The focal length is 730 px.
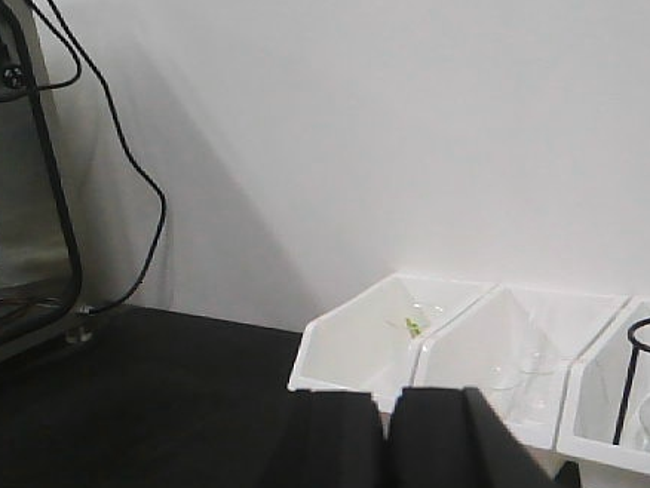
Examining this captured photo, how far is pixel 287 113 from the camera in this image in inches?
40.15

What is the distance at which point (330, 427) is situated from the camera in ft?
0.338

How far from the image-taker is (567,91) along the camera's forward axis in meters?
0.767

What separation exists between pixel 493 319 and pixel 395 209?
0.664 feet

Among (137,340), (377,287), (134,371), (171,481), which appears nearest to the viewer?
(171,481)

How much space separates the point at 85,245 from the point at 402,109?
607 mm

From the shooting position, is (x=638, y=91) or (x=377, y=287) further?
(x=377, y=287)

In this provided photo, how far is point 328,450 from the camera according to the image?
97 mm

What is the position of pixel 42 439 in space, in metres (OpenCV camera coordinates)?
(-0.345, 0.241, 0.938)

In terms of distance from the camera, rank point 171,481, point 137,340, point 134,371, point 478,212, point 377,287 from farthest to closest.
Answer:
point 137,340, point 134,371, point 377,287, point 478,212, point 171,481

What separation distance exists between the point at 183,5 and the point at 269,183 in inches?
11.03

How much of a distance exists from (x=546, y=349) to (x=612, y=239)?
160 mm

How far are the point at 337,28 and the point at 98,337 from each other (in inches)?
26.30

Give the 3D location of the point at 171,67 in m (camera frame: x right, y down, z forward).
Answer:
(-0.229, -0.266, 1.131)

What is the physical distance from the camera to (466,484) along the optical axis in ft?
0.302

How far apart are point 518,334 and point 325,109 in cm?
38.5

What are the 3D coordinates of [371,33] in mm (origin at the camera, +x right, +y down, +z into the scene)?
(57, -257, 896)

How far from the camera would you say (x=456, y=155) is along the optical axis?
875 mm

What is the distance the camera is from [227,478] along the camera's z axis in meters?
0.783

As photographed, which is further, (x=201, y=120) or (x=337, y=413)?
(x=201, y=120)

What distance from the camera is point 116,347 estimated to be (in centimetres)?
119.5

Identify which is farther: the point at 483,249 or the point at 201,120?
the point at 201,120

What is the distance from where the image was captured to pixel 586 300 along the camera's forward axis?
817 millimetres
